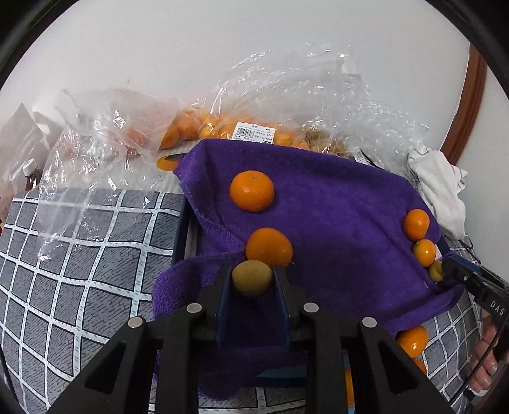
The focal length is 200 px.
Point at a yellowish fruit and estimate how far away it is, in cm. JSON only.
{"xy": [252, 278], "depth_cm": 10.7}
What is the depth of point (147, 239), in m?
0.14
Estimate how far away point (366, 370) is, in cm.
4.3
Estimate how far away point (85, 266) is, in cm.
11.4
